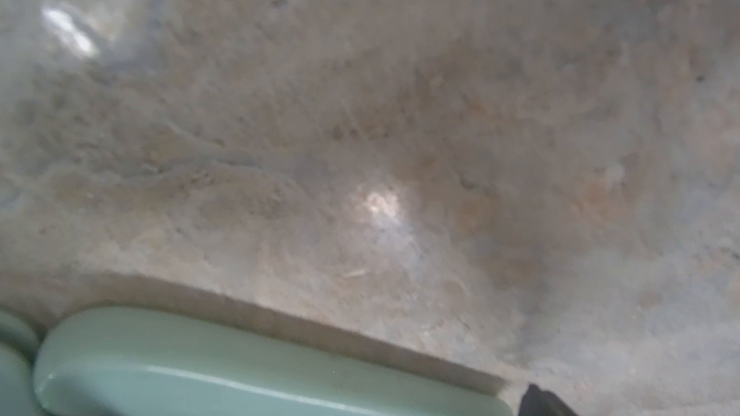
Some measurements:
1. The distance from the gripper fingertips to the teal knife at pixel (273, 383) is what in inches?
1.0 inches
